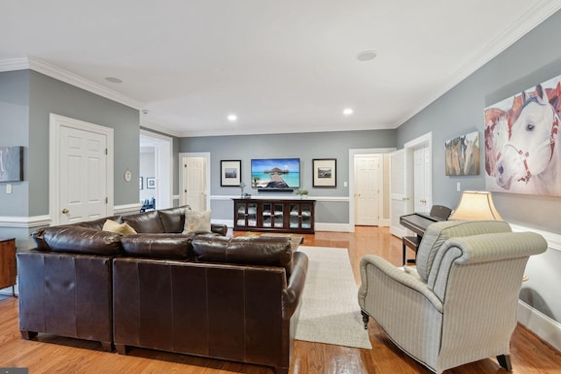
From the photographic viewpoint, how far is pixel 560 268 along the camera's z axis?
6.78 feet

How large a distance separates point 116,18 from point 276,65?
1613 millimetres

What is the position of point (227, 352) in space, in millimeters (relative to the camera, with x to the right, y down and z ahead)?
(-363, 1106, 1761)

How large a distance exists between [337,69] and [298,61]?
54 centimetres

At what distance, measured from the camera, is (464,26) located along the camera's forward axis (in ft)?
7.68

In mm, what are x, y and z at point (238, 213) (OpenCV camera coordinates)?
(-1064, 653, 6532)

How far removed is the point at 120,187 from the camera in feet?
13.7

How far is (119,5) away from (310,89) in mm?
2547

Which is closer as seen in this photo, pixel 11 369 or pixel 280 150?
pixel 11 369

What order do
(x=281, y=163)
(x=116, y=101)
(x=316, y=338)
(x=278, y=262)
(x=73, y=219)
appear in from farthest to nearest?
(x=281, y=163), (x=116, y=101), (x=73, y=219), (x=316, y=338), (x=278, y=262)

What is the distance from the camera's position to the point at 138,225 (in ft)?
11.3

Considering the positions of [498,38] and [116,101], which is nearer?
[498,38]

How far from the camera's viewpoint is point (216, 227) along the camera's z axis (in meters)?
4.34

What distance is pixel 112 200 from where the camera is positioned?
13.1 ft

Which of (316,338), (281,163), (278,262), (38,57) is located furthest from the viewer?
(281,163)

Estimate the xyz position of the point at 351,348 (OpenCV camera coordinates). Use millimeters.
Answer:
(542, 1243, 2058)

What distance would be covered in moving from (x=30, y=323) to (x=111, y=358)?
2.57 feet

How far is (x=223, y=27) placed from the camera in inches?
89.2

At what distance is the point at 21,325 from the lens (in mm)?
2050

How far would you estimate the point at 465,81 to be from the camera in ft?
10.6

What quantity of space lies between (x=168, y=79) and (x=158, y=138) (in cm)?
328

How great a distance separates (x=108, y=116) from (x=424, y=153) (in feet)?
17.5

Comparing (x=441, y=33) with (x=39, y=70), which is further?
(x=39, y=70)
